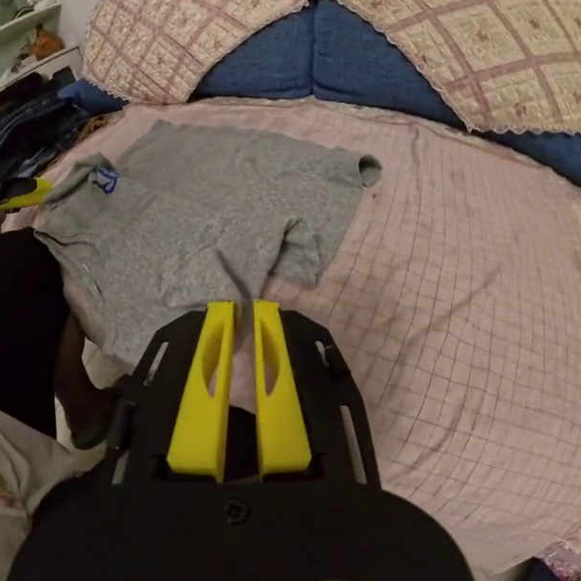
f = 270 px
* **the spot at pixel 368,141 depth value:** 21.5 inches
* **the spot at pixel 255,175 camera depth:** 18.4 inches
* **the spot at pixel 440,427–the spot at pixel 134,338 distance:** 15.6 inches
* **the spot at pixel 134,338 distance to camera:** 12.7 inches
* **closest to lens, the spot at pixel 440,427 or the spot at pixel 184,92:** the spot at pixel 440,427
* **the spot at pixel 130,277 z-depth:** 14.1 inches
